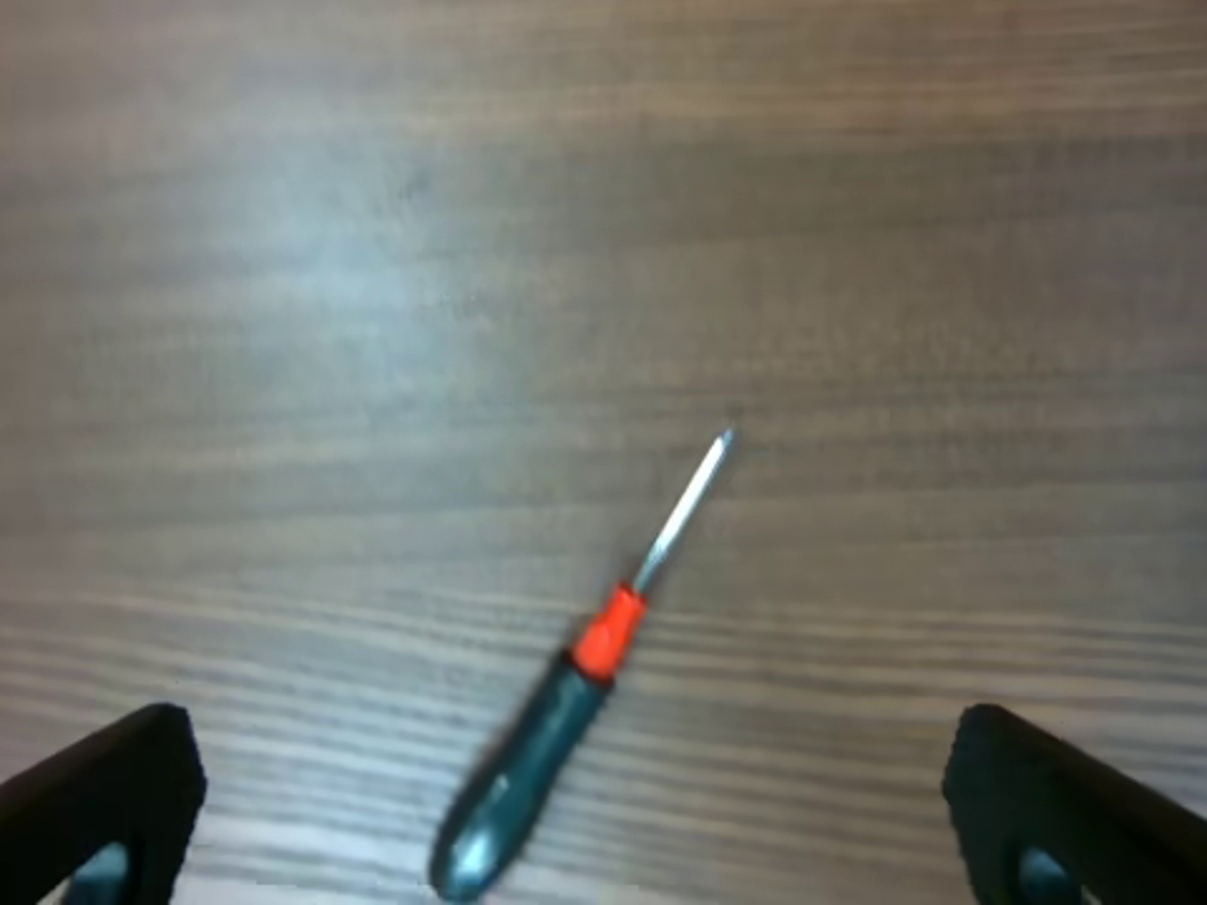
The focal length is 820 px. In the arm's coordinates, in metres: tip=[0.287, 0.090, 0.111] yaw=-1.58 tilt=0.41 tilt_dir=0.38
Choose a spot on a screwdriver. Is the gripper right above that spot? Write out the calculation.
Screwdriver: pixel (491, 818)
Spot straight below the gripper: (649, 545)
Offset right in the picture: about -0.038 m
Offset up in the picture: about -0.070 m
Picture right, in the arm's axes = (cos(yaw), sin(yaw)) = (cos(-1.58), sin(-1.58)) = (-0.009, -1.000)
Picture up, in the arm's axes = (-sin(yaw), cos(yaw)) = (1.000, -0.009)
Move = offset right * picture right + offset up * picture up = -0.038 * (-0.009, -1.000) + (-0.070) * (1.000, -0.009) = (-0.070, 0.039) m
Target = tip + move = (0.287, 0.090) + (-0.070, 0.039) = (0.217, 0.129) m
Length of the move = sqrt((-0.070)^2 + 0.039^2) = 0.080 m
Lined up (within 0.02 m)? 0.080 >= 0.02, so no
